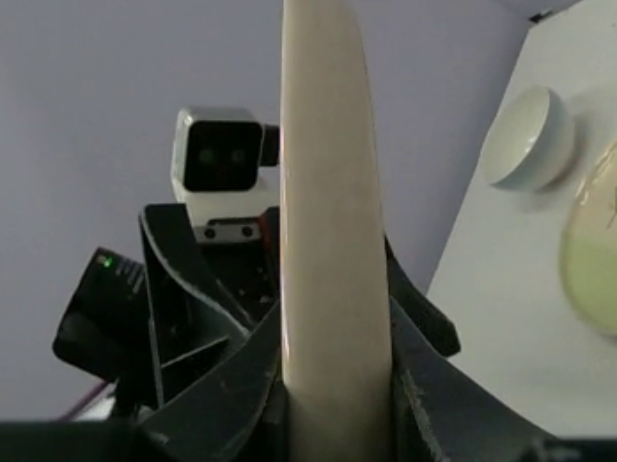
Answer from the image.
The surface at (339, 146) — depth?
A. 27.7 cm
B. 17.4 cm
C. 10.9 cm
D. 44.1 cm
C. 10.9 cm
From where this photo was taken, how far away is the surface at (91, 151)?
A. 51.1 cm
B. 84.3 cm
B. 84.3 cm
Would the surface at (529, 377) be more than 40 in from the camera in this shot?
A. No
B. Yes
A. No
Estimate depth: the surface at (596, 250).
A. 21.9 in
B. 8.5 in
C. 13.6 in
A. 21.9 in
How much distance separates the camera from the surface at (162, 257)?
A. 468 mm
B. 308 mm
B. 308 mm
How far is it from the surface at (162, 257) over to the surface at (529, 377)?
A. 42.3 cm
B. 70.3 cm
A. 42.3 cm
